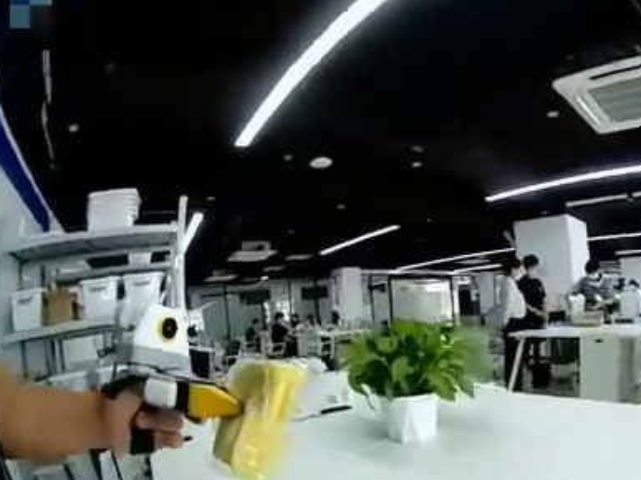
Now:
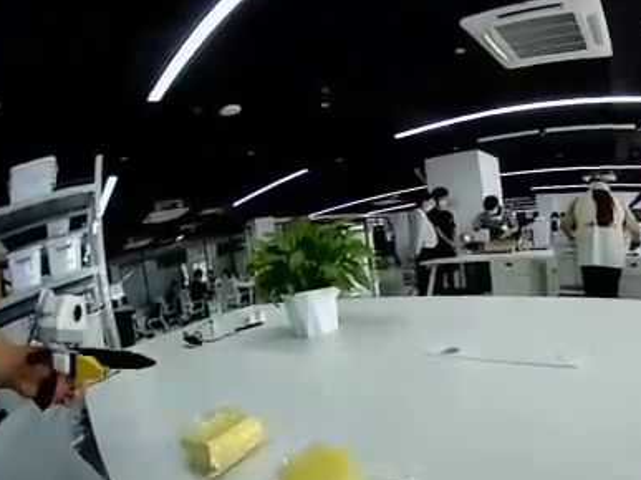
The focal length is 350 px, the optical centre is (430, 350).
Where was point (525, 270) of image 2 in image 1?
[615, 348]
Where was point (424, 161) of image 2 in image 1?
[513, 224]
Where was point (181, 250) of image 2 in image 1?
[265, 289]
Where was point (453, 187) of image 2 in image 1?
[542, 254]
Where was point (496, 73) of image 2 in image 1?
[587, 137]
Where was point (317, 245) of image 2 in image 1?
[421, 349]
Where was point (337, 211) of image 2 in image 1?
[423, 267]
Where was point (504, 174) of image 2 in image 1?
[591, 239]
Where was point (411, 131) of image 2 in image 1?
[502, 195]
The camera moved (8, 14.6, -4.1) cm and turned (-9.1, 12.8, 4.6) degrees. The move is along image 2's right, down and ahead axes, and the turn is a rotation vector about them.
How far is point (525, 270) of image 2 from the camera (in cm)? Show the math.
Match in image 1: (615, 348)
Lens distortion: too large to triangulate
Estimated depth ≈ 309.8 cm
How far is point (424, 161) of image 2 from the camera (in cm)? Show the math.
Match in image 1: (513, 224)
Lens distortion: too large to triangulate
Estimated depth ≈ 528.8 cm
